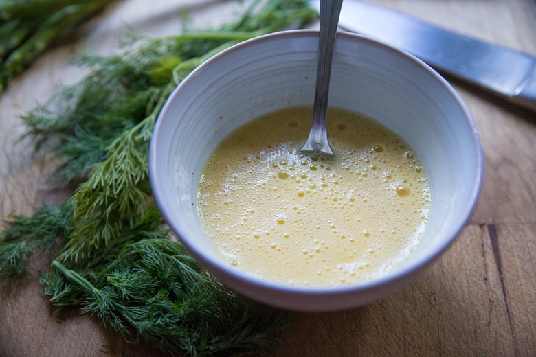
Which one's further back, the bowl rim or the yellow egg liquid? The yellow egg liquid
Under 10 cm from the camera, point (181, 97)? No
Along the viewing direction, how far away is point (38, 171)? Around 37.3 cm
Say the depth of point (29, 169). Around 37.5 cm
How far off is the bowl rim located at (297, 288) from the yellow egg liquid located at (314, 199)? Around 7.2 cm
